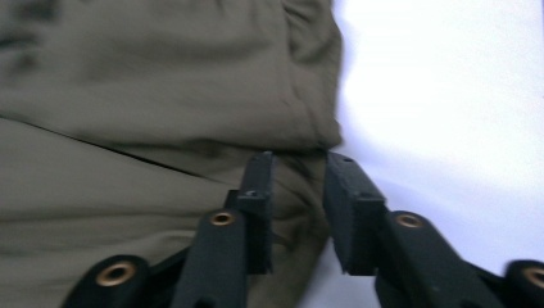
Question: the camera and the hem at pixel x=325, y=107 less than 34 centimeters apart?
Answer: Yep.

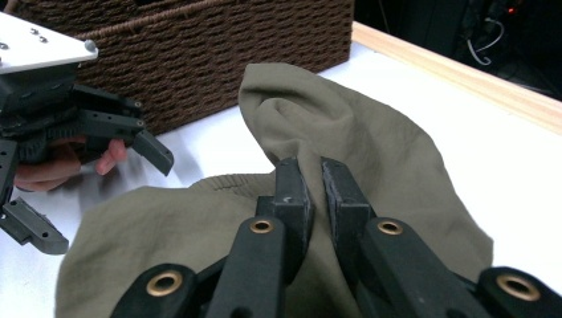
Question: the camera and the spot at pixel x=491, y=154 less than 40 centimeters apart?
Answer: Yep.

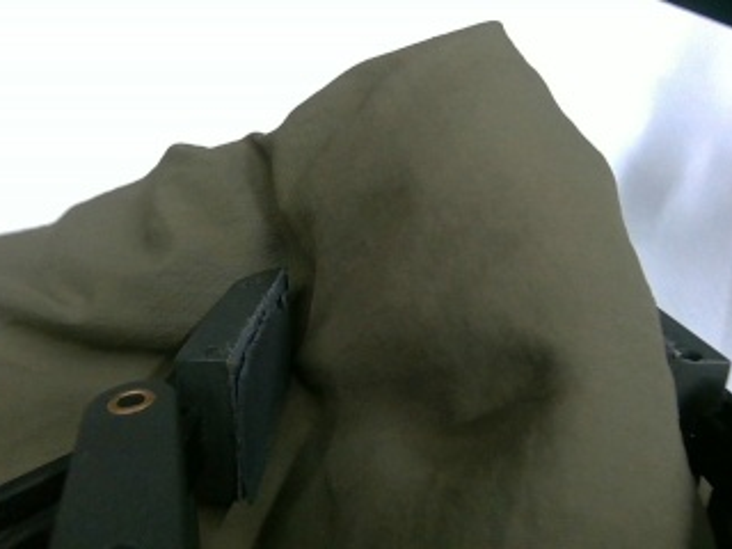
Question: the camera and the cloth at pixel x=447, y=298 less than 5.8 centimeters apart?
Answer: Nope.

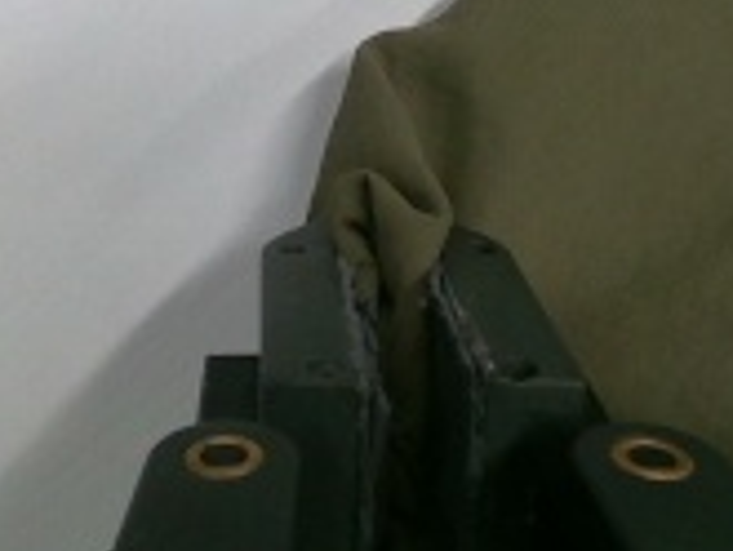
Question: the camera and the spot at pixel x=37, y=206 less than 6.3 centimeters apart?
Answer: Nope.

